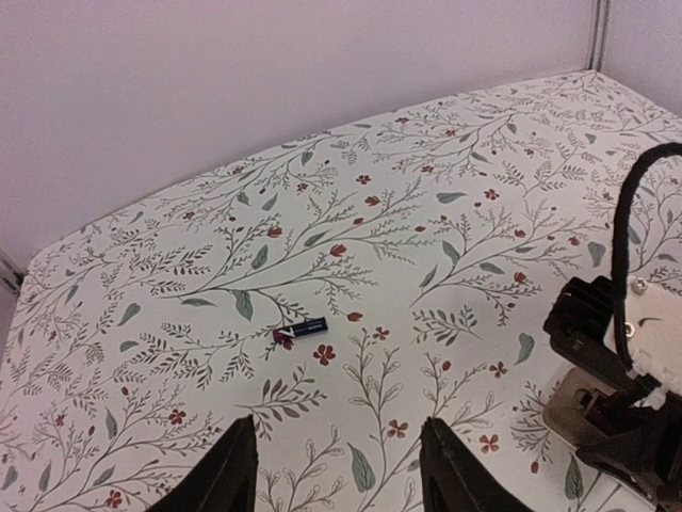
Pixel column 593, row 443 vs pixel column 388, row 309: is the first one farther from the camera? Answer yes or no.

No.

Pixel column 555, row 450 vs pixel column 274, row 360: is the first one farther from the camera? Answer yes or no.

No.

Pixel column 360, row 44 vs pixel column 223, row 468: is the first one farther from the camera? Answer yes or no.

Yes.

Is distance camera to pixel column 194, row 21 smaller than 560 millimetres? Answer yes or no.

Yes.

Work out how far pixel column 360, row 44 is from pixel column 555, row 450. No need to be exact. Reply in plain English.

distance from pixel column 360, row 44 to pixel column 555, row 450 is roughly 501 millimetres

